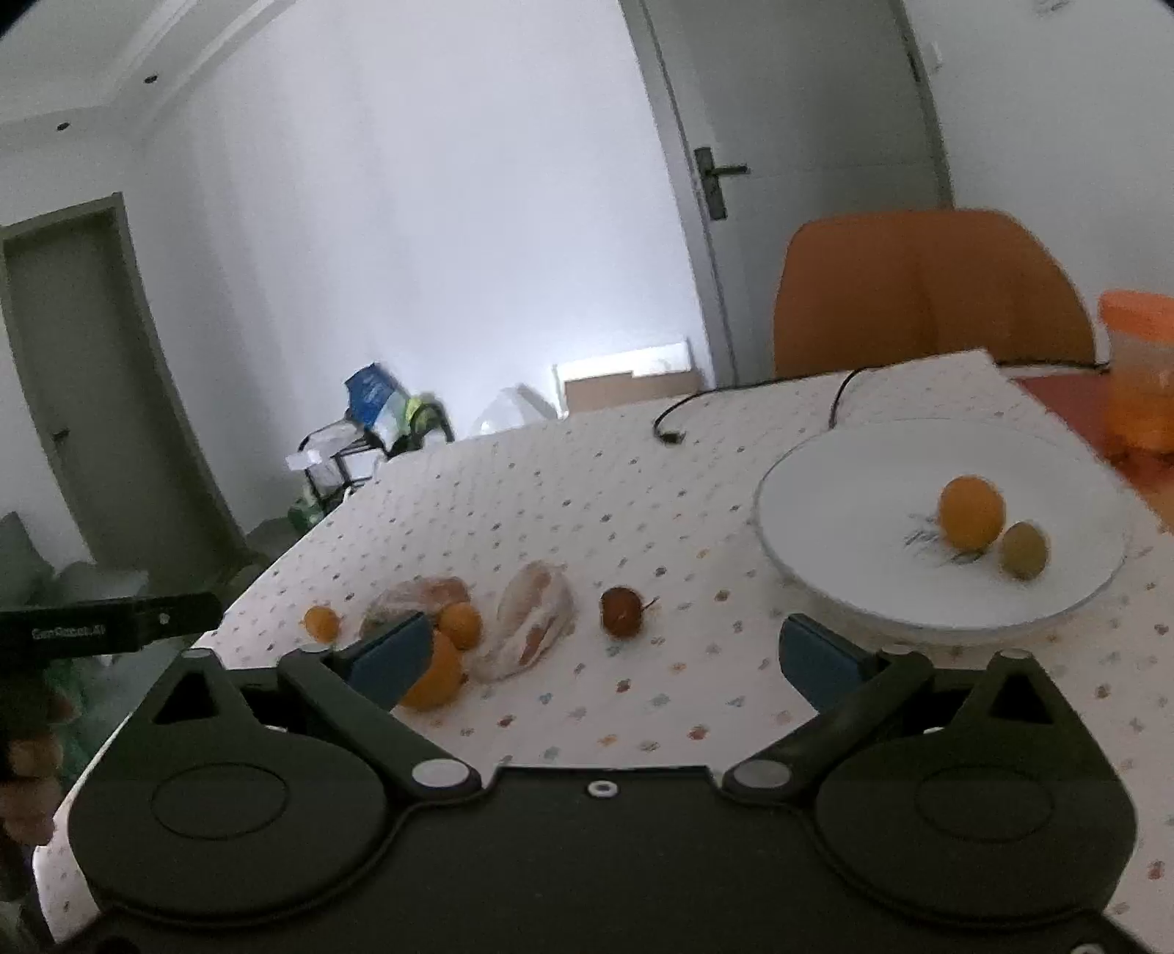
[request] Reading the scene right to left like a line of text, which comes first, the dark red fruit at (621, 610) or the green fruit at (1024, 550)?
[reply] the green fruit
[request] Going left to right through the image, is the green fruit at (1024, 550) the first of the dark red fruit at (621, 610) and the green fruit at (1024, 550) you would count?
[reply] no
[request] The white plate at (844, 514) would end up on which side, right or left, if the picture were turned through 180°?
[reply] left
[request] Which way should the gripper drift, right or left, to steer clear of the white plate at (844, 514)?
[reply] left
